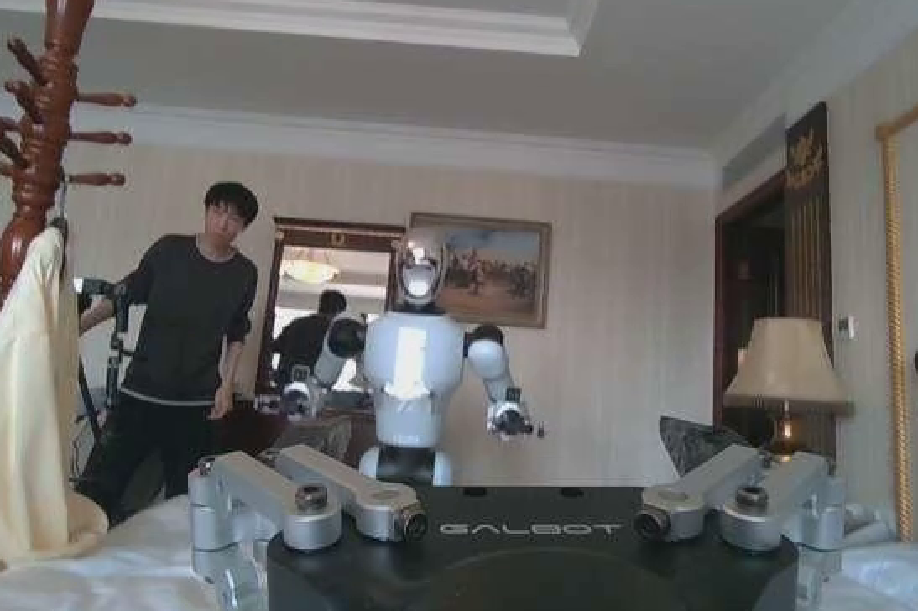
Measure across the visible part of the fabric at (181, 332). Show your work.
Real size ≈ 54.0 cm
Edges: (171, 400), (196, 247)
Apparent size = sqrt((196 - 171)^2 + (400 - 247)^2) = 155 px
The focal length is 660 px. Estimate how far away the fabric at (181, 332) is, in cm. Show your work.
Distance = focal length * real size / apparent size = 660 * 54.0 / 155 = 229.9 cm
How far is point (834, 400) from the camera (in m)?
2.224
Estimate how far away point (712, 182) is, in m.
3.901
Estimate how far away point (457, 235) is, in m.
3.796
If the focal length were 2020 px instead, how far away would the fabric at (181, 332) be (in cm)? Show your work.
Distance = focal length * real size / apparent size = 2020 * 54.0 / 155 = 703.7 cm
